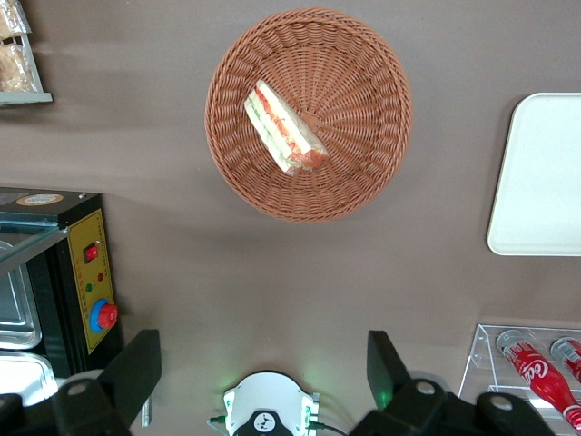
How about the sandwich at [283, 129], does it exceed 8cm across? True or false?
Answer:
false
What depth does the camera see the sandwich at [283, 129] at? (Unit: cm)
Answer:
The sandwich at [283, 129] sits about 45.8cm away.
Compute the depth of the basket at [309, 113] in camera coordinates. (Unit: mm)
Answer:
Estimated at 525mm.
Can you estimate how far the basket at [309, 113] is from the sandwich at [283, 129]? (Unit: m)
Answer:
About 0.087m apart.
